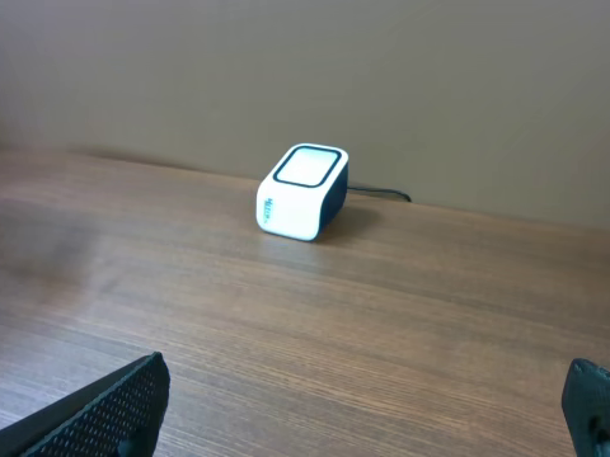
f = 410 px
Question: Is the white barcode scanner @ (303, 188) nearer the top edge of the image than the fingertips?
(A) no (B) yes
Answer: (B)

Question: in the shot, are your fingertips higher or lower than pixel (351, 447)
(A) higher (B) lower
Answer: (A)

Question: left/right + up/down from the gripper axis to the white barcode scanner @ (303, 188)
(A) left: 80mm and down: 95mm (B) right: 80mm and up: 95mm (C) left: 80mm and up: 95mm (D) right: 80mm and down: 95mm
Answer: (A)

